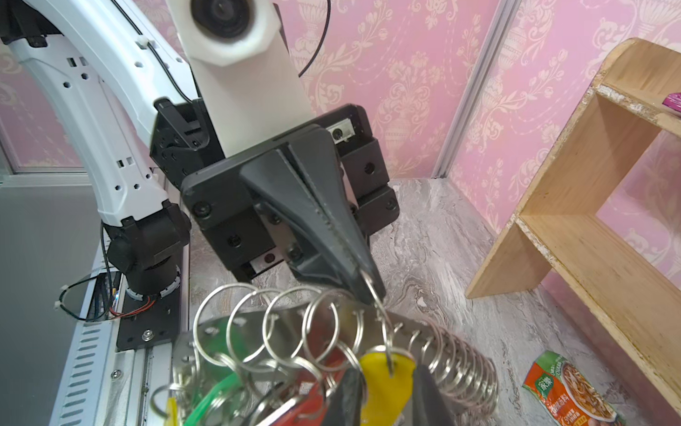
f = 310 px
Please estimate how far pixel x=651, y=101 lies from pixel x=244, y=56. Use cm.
44.6

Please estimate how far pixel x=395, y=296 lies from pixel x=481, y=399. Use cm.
47.0

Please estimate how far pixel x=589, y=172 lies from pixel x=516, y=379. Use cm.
35.0

